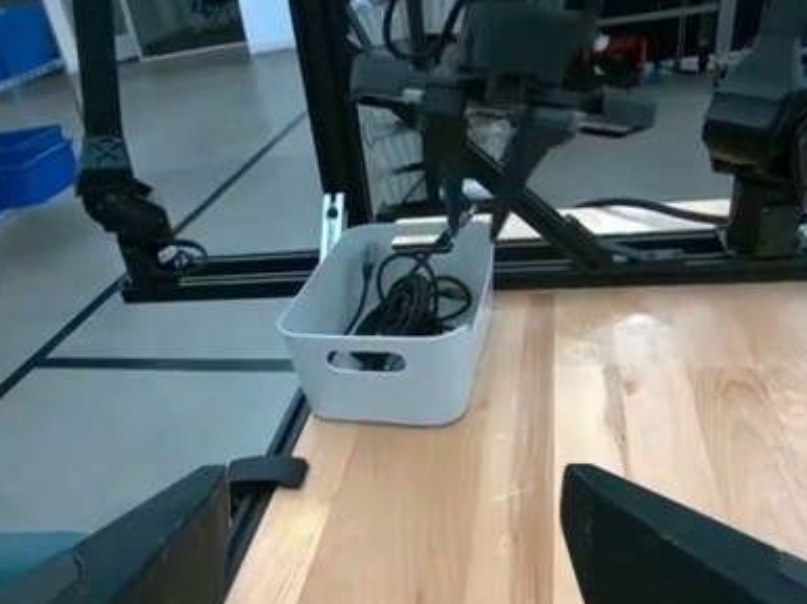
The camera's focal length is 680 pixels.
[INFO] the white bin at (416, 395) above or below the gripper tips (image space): above
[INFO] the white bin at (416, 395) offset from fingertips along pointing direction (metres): 0.346
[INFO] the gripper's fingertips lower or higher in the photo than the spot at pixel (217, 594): higher
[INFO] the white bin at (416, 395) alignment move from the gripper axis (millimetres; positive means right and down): (52, 126)
